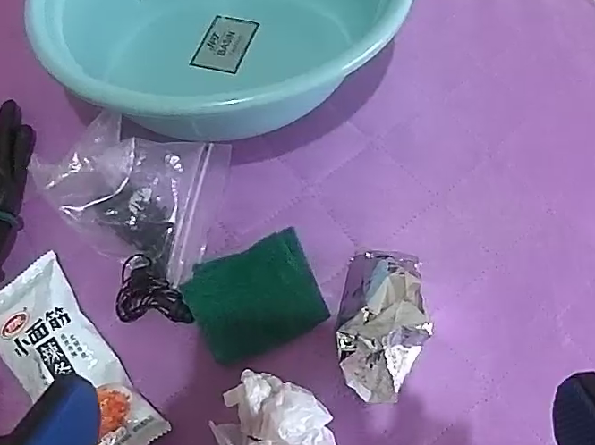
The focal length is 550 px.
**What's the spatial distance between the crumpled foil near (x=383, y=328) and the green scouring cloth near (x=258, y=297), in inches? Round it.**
3 inches.

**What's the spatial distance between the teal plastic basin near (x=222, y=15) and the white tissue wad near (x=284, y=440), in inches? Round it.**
13 inches.

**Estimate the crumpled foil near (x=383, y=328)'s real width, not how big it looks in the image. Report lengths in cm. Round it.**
5 centimeters.

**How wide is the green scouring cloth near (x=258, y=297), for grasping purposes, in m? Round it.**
0.08 meters.

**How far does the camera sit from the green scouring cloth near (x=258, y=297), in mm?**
323 millimeters.

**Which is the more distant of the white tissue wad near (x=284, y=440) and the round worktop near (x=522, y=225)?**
The round worktop.

